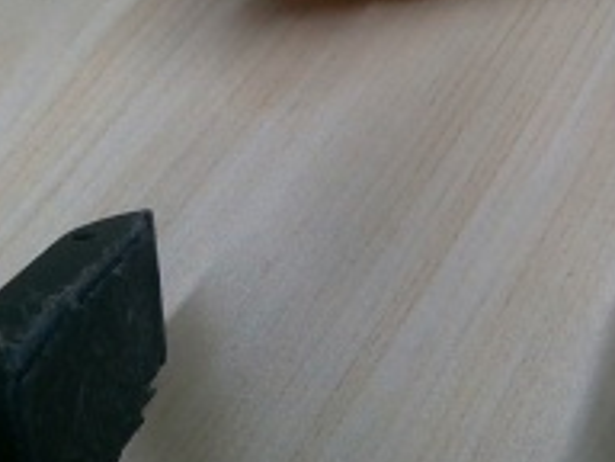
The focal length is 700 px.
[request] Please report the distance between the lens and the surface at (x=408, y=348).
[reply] 103 mm
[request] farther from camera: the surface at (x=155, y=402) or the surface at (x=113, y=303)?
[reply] the surface at (x=155, y=402)
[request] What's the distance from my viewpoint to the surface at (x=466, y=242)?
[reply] 109 mm
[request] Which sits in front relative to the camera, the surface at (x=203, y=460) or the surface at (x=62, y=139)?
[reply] the surface at (x=203, y=460)
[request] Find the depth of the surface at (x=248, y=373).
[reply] 104 mm
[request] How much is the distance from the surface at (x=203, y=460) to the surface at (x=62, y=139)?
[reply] 60 mm
